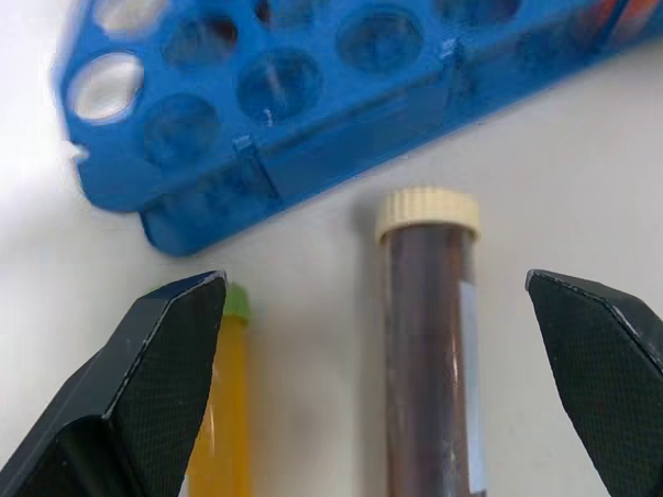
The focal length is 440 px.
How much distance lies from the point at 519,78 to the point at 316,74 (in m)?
0.083

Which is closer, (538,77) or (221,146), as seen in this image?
(221,146)

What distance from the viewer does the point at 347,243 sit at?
16.3cm

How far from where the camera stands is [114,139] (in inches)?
5.49

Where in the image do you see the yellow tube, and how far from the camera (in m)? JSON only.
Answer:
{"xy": [219, 421], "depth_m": 0.127}

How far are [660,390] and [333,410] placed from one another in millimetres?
102

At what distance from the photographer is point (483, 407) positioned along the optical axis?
5.44 inches

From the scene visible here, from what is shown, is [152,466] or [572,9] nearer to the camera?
[152,466]

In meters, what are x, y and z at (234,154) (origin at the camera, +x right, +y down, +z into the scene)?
(-0.029, -0.029, 0.133)

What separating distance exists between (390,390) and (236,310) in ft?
0.181

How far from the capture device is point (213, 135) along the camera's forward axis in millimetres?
137

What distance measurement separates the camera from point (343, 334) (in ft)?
0.501

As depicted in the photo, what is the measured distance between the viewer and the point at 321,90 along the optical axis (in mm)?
135

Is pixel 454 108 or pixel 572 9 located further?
pixel 454 108

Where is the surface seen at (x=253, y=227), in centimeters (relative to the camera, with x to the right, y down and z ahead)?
(-3.1, -0.8, 17.2)

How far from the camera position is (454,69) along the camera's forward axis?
5.39 inches

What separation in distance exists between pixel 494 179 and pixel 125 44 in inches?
5.56

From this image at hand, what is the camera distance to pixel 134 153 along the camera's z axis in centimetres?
13.7
